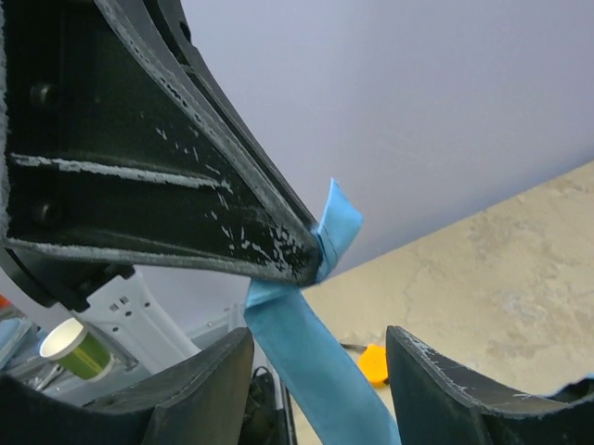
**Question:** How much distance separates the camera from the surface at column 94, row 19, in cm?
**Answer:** 10.1 centimetres

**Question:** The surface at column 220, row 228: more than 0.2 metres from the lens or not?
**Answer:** Nope

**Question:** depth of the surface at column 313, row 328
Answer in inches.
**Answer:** 4.9 inches

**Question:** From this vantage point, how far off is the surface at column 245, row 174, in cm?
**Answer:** 10.7 centimetres

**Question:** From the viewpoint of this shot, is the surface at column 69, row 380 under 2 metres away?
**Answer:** Yep

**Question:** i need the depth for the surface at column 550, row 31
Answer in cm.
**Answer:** 62.4 centimetres

